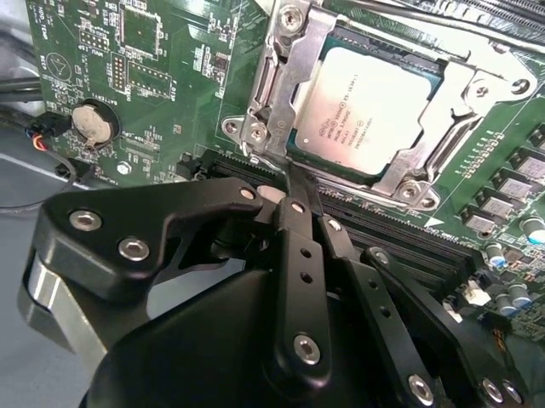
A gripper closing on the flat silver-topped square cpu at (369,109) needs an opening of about 0.045 meters.
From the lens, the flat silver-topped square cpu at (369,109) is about 0.126 meters away.
